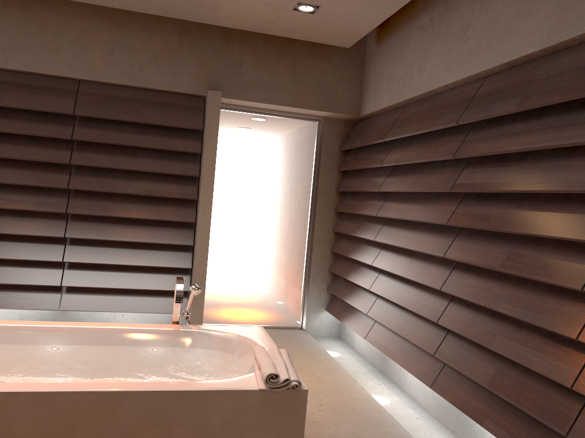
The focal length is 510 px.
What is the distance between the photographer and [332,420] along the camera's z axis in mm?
2817

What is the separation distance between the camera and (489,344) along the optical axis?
95.6 inches

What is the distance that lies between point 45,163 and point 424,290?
2973mm

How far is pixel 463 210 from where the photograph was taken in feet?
9.16

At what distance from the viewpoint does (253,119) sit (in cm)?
456

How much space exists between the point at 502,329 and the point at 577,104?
1.07 metres

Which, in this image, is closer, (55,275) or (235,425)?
(235,425)

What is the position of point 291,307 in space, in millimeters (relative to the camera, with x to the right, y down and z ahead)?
(-8, 833, 4751)

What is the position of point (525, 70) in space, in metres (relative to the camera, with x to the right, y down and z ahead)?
(1.16, -0.74, 2.52)

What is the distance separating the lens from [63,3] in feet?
12.7

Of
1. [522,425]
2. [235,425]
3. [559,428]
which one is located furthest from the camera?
[522,425]

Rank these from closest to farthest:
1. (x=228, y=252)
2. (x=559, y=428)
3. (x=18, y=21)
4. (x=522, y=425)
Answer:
(x=559, y=428)
(x=522, y=425)
(x=18, y=21)
(x=228, y=252)

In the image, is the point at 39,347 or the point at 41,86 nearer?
the point at 39,347

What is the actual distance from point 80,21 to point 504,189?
334 centimetres

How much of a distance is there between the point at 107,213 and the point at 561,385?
128 inches

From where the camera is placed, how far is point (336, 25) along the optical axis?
3.69 metres

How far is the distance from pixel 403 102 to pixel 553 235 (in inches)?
76.5

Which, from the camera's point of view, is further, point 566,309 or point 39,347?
point 39,347

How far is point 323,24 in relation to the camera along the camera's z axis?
12.1 feet

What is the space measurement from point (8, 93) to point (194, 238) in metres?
1.76

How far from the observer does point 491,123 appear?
270 centimetres

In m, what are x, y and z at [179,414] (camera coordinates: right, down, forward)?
(-0.40, 0.69, 1.78)

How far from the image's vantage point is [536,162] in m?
2.32
